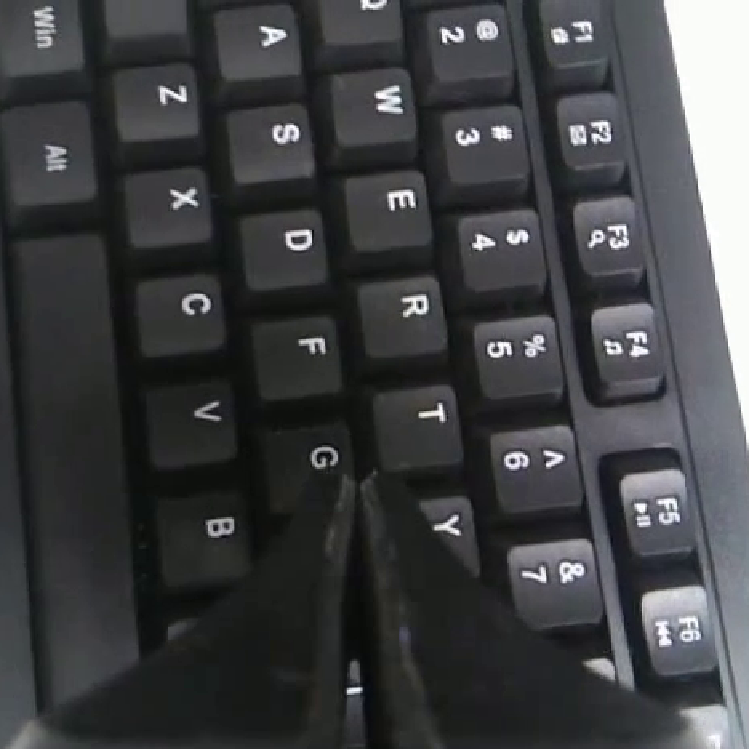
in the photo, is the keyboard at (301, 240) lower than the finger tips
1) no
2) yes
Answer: 1
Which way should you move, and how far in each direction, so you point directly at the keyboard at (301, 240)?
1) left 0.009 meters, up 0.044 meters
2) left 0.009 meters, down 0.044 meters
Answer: 1
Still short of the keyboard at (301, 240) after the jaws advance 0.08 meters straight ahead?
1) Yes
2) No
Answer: 2
